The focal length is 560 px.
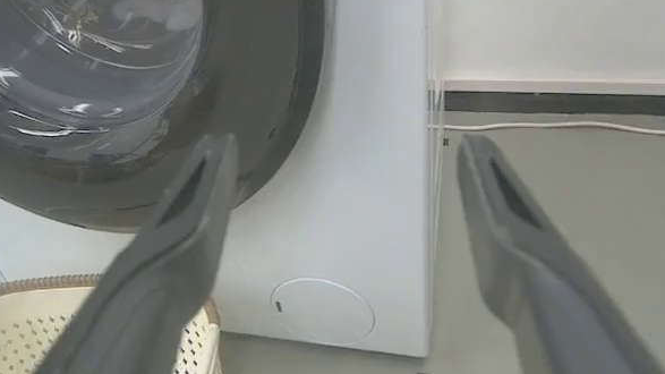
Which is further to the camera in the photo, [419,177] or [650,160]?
[650,160]

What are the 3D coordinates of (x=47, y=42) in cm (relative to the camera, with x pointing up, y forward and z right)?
(13.8, 51.4, -27.4)

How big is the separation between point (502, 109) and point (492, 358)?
1.661ft

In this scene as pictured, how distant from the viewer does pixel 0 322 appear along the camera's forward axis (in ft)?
2.02

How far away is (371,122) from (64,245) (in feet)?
1.33

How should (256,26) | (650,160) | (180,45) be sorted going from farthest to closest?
(650,160)
(180,45)
(256,26)

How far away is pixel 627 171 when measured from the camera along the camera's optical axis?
87.2cm

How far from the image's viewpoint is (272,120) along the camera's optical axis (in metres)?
0.40

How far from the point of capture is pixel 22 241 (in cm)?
65.5

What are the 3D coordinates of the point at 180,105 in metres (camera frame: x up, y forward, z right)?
(0.065, 0.436, -0.121)

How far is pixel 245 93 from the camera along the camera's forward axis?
1.312 ft

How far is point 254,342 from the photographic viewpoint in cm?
71.2

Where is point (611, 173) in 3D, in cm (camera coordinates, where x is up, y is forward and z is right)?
(2.1, 87.2, 43.5)

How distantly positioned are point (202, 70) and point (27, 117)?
218 mm

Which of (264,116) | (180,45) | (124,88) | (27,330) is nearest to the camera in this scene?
(264,116)

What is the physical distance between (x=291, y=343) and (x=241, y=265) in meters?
0.16

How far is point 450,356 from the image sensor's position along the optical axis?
26.44 inches

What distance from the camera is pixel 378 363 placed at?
2.209 feet

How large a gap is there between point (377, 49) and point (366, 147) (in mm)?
92

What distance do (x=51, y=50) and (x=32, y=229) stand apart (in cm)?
22.5

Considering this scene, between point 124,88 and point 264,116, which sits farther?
point 124,88

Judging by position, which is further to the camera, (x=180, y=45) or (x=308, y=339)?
(x=308, y=339)

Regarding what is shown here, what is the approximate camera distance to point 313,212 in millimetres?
522
